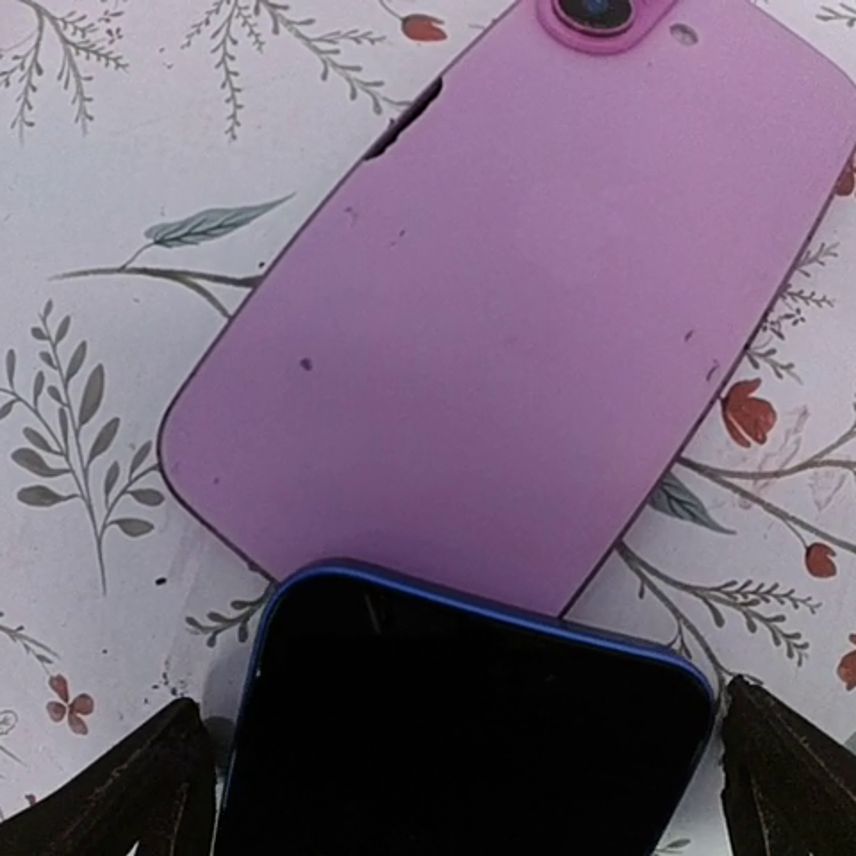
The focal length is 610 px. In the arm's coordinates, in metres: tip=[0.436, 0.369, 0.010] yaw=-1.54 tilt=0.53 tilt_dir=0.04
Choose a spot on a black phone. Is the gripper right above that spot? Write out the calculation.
Black phone: pixel (423, 721)
Spot straight below the gripper: (466, 735)
Offset right in the picture ~ -0.006 m
Offset up in the picture ~ 0.009 m
Picture right, in the arm's axes = (cos(yaw), sin(yaw)) = (cos(-1.54), sin(-1.54)) = (0.031, -1.000)
Picture up, in the arm's axes = (-sin(yaw), cos(yaw)) = (1.000, 0.031)
Move = offset right * picture right + offset up * picture up = -0.006 * (0.031, -1.000) + 0.009 * (1.000, 0.031) = (0.009, 0.006) m
New position = tip + move = (0.436, 0.369) + (0.009, 0.006) = (0.445, 0.375) m
Length of the move = sqrt(0.009**2 + 0.006**2) = 0.011 m
Lined up (within 0.02 m)? 0.011 < 0.02, so yes
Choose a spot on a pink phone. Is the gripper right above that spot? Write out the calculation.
Pink phone: pixel (462, 378)
Spot straight below the gripper: (466, 735)
Offset right in the picture ~ 0.001 m
Offset up in the picture ~ 0.059 m
Picture right, in the arm's axes = (cos(yaw), sin(yaw)) = (cos(-1.54), sin(-1.54)) = (0.031, -1.000)
Picture up, in the arm's axes = (-sin(yaw), cos(yaw)) = (1.000, 0.031)
Move = offset right * picture right + offset up * picture up = 0.001 * (0.031, -1.000) + 0.059 * (1.000, 0.031) = (0.059, 0.001) m
New position = tip + move = (0.436, 0.369) + (0.059, 0.001) = (0.495, 0.370) m
Length of the move = sqrt(0.059**2 + 0.001**2) = 0.059 m
Lined up (within 0.02 m)? 0.059 >= 0.02, so no
